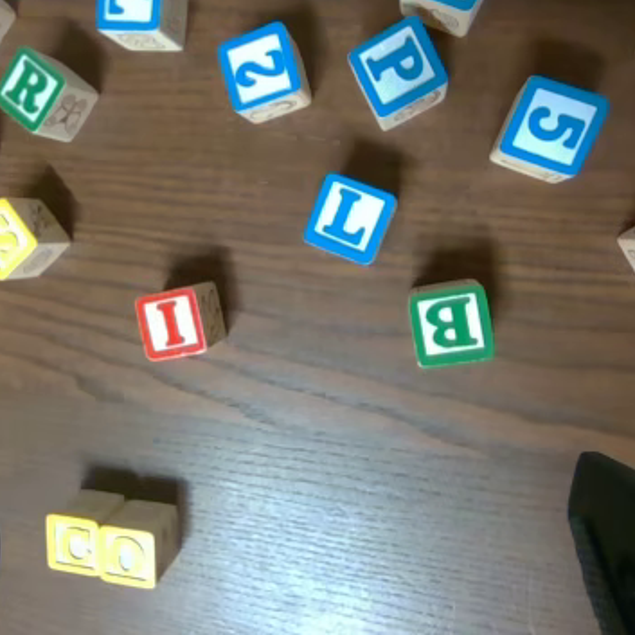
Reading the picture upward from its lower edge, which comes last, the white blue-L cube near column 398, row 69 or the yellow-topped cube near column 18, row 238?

the white blue-L cube

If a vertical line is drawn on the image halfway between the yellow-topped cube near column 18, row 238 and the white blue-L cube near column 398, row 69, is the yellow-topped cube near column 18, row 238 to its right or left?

left

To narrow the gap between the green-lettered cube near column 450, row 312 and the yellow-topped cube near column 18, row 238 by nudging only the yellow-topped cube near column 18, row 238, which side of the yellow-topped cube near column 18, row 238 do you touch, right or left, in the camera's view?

left

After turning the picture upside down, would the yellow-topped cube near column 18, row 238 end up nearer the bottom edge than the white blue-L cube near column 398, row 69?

no

